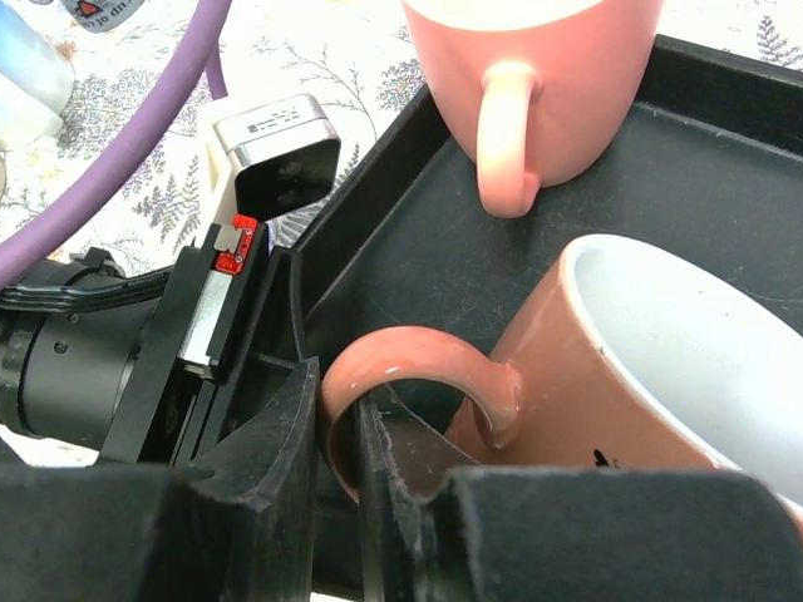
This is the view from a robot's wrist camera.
<question>Determine whether the shallow black plastic tray at (x=757, y=163) is within 30 centimetres of the end-effector fingertips. Write 1 for yes and 0 for no.</question>
<answer>1</answer>
<question>How far away along the pointing direction is the plain pink ceramic mug at (x=556, y=87) from the gripper fingertips? (in centimetres) Leave out the unit.</question>
<answer>7.6</answer>
<question>So is the plain pink ceramic mug at (x=556, y=87) left of the fingers, or right of them?</question>
<answer>right</answer>
